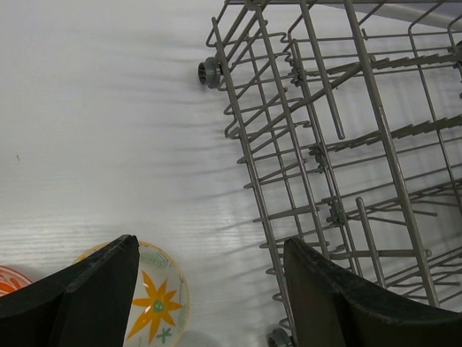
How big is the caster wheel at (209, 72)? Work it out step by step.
Actual size: about 3.3 cm
Edges: (209, 57), (209, 87)
Size in the image = 87 - 57 = 30 px
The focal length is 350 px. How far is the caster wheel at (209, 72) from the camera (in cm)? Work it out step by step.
Distance from the camera = focal length * actual size / size in the image = 350 * 3.3 / 30 = 38.5 cm
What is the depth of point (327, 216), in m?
0.447
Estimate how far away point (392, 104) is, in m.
0.530
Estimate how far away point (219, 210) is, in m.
0.412
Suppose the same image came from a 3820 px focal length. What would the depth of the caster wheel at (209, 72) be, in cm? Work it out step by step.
Distance from the camera = focal length * actual size / size in the image = 3820 * 3.3 / 30 = 420.2 cm
